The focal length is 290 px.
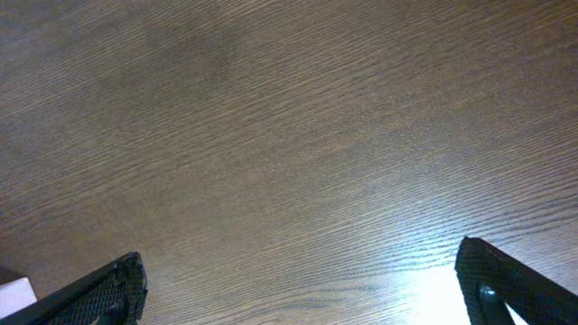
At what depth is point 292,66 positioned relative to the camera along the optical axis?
0.846ft

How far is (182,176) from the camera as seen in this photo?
27.2 cm

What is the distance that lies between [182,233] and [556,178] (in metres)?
0.34

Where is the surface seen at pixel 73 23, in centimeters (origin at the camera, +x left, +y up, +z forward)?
(19.5, 12.7, 26.6)

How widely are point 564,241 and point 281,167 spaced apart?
25.9 cm

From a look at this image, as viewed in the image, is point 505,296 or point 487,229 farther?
point 487,229

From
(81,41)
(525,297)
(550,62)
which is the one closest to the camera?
(525,297)

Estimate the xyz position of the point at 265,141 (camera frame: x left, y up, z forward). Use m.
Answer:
(0.018, 0.018, 0.265)

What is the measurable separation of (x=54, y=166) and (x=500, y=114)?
0.41 metres

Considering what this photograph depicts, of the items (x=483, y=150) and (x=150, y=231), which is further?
(x=150, y=231)

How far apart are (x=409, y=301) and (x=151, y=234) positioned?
252 millimetres

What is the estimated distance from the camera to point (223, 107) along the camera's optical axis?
0.868 feet

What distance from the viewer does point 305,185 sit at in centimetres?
26.7

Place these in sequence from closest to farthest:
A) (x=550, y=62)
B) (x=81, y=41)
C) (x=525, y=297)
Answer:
(x=525, y=297) → (x=550, y=62) → (x=81, y=41)

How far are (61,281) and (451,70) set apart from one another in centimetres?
41.7

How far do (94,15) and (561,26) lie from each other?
404mm

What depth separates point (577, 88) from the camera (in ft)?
0.81

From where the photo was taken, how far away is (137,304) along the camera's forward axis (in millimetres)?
89

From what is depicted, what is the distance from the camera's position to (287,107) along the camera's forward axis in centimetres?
26.1

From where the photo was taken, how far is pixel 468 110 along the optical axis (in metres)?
0.25

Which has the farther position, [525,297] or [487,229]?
[487,229]

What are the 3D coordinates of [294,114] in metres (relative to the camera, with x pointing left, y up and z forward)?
(-0.008, 0.042, 0.261)

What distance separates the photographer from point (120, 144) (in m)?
0.27
